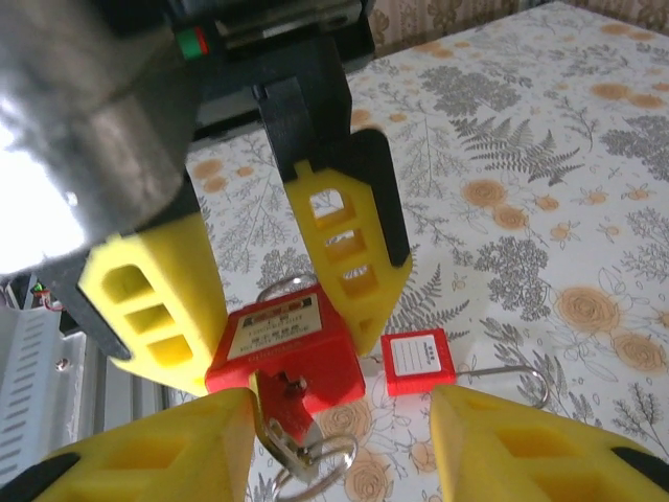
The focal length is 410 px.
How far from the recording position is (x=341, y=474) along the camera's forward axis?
0.812 ft

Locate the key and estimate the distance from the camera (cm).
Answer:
(282, 403), 9.8 cm

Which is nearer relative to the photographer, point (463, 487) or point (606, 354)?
point (463, 487)

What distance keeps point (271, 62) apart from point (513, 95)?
1.683ft

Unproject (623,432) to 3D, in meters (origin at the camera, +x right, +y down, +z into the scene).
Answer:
(0.171, 0.109, 0.241)

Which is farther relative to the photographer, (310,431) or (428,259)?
(428,259)

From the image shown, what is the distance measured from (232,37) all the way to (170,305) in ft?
0.21

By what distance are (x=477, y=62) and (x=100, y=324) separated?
24.43 inches

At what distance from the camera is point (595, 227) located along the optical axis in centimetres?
34.8

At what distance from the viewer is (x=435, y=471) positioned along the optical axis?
24.4 cm

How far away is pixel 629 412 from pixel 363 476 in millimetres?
168

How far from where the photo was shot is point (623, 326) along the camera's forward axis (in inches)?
11.20

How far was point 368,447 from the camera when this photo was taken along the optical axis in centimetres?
26.0

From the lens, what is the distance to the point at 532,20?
649 mm

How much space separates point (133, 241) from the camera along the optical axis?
92 millimetres

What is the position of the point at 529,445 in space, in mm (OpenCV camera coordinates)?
(35, 35, 73)

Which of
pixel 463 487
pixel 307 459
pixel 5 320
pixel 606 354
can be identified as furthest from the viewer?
pixel 5 320

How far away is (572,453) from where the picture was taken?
0.205ft
